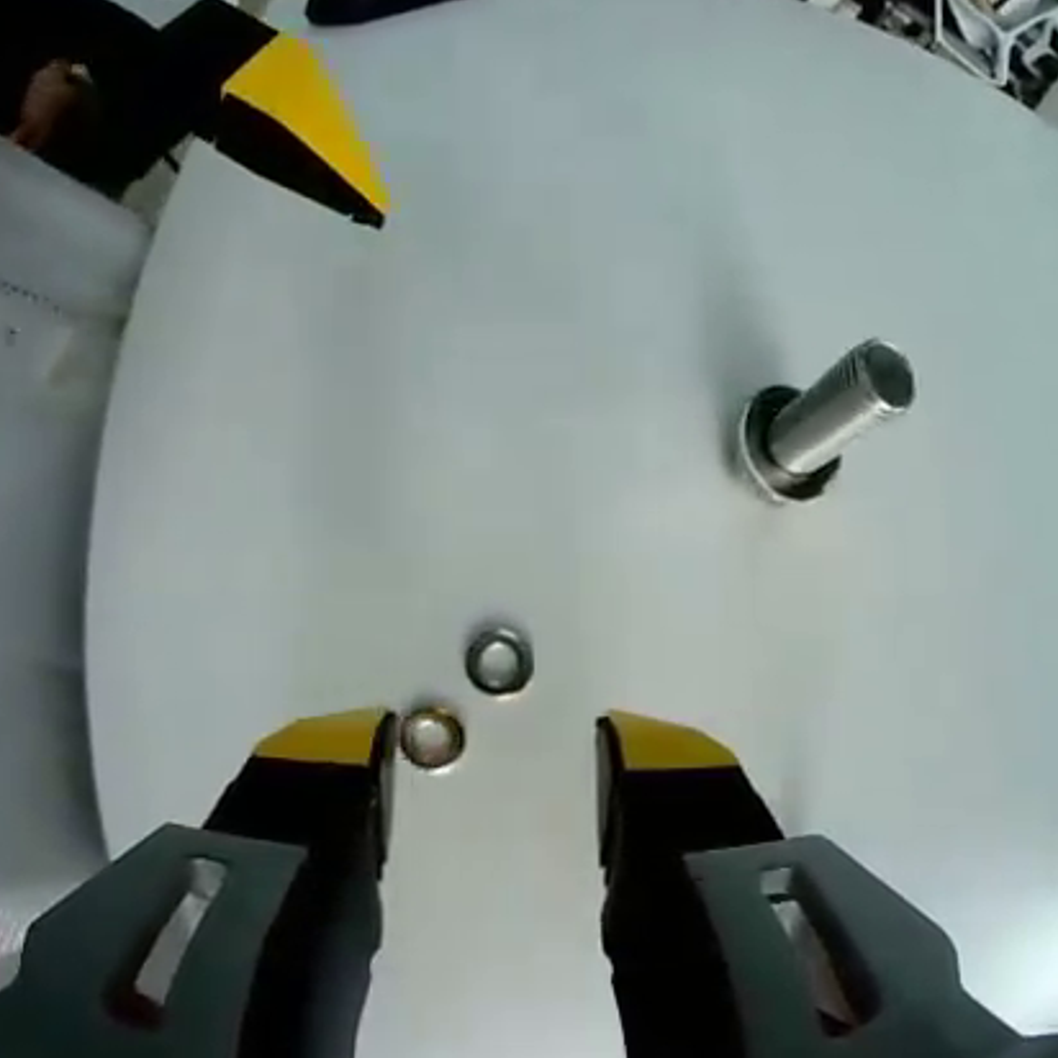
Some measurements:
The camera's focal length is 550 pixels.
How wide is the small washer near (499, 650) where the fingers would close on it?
19 mm.
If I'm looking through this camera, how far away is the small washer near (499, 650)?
147 mm.
